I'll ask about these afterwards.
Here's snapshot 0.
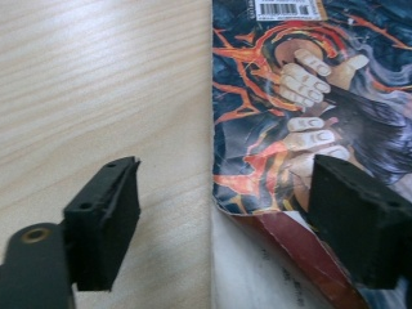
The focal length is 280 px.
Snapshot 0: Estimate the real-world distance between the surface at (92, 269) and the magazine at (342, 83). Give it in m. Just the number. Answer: 0.128
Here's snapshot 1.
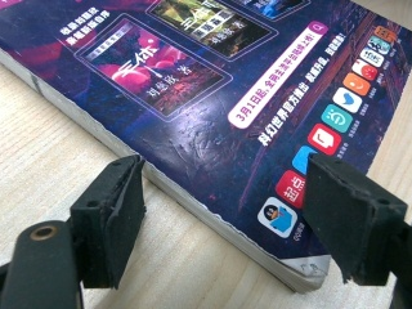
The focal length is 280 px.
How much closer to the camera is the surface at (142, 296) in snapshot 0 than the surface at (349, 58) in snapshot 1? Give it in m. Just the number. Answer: 0.053
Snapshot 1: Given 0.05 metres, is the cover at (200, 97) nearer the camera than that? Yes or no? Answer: No.
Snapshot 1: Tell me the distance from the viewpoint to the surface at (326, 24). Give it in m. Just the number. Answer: 0.164
